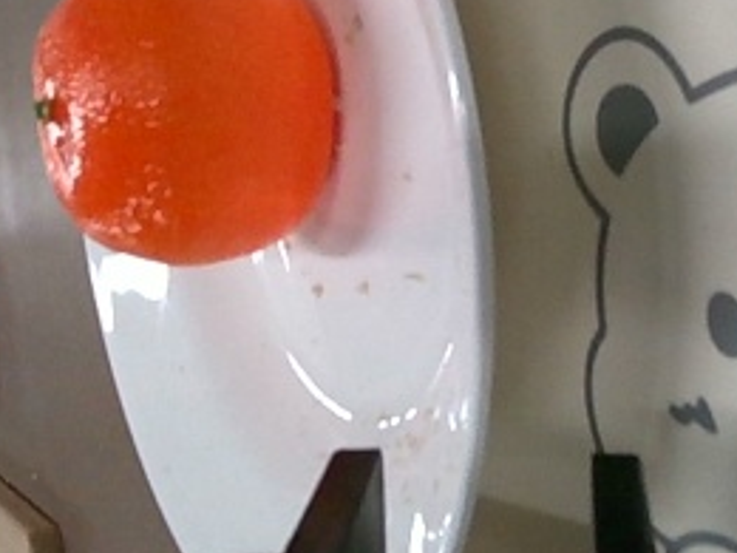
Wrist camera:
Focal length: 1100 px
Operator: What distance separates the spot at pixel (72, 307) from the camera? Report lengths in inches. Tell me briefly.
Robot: The estimated depth of the spot at pixel (72, 307) from the camera is 21.9 inches.
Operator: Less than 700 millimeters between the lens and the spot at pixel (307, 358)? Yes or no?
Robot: Yes
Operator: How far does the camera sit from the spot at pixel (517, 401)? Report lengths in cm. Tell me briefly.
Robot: Measured from the camera, the spot at pixel (517, 401) is 23.3 centimeters away.
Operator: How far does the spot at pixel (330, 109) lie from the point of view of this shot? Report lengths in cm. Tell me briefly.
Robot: In camera coordinates, the spot at pixel (330, 109) has a depth of 26.6 centimeters.
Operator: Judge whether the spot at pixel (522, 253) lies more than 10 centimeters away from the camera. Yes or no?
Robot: Yes
